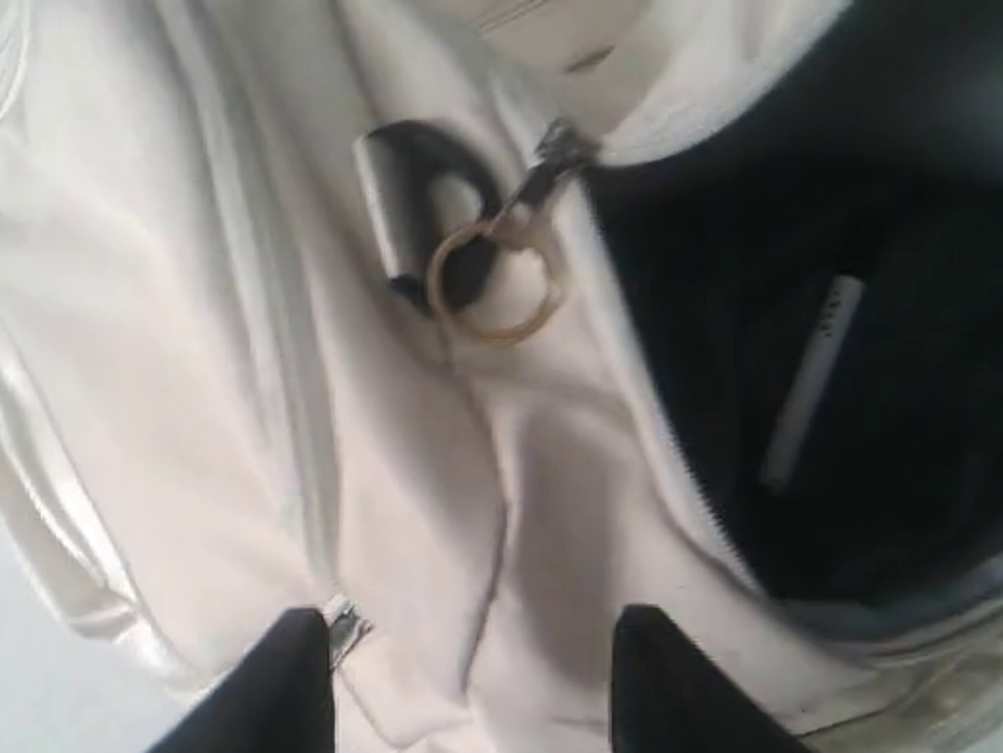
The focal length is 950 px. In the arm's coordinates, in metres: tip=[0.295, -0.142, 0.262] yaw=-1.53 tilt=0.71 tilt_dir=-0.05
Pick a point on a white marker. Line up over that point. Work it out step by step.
White marker: pixel (808, 388)
Where the gripper would land: (417, 726)
Gap right in the image ≈ 0.157 m
Gap up in the image ≈ 0.133 m
Image right, in the arm's axes = (cos(yaw), sin(yaw)) = (cos(-1.53), sin(-1.53)) = (0.041, -0.999)
Image up, in the arm's axes = (-sin(yaw), cos(yaw)) = (0.999, 0.041)
Move = gap right × image right + gap up × image up = 0.157 × (0.041, -0.999) + 0.133 × (0.999, 0.041) = (0.139, -0.151) m
Target = tip + move = (0.295, -0.142) + (0.139, -0.151) = (0.434, -0.293) m
Distance to move = √(0.139² + (-0.151)²) = 0.205 m
Lined up before the move (within 0.02 m)? 0.205 ≥ 0.02, so no
